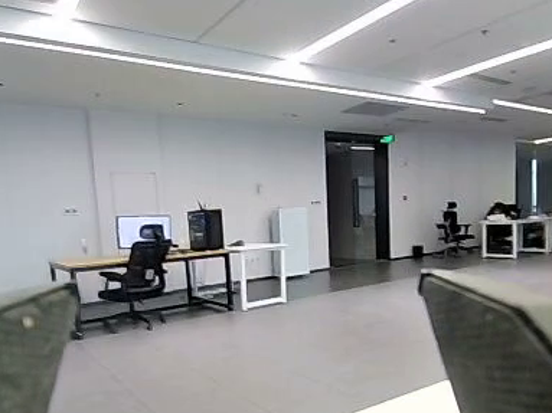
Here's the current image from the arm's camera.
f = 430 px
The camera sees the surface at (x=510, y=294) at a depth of 3.0 in.
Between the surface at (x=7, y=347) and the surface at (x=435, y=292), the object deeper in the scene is the surface at (x=435, y=292).
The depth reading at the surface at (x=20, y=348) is 2.5 in.
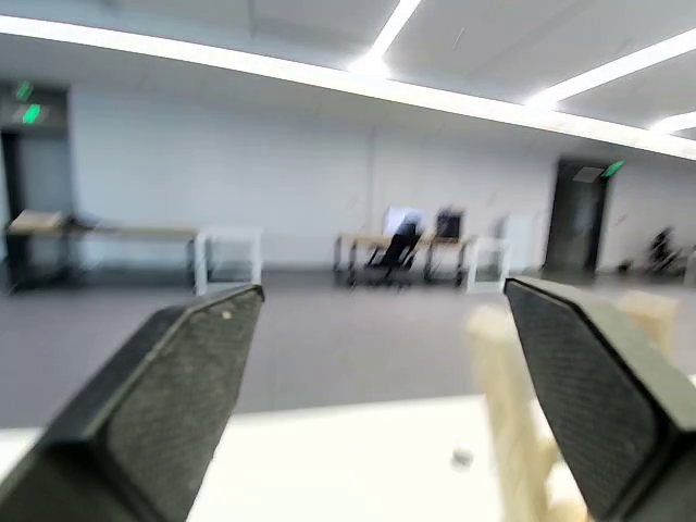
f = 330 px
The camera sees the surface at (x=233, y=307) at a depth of 3.2 in.
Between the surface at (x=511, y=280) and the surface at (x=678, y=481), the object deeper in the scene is the surface at (x=511, y=280).
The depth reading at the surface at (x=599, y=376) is 2.4 in.
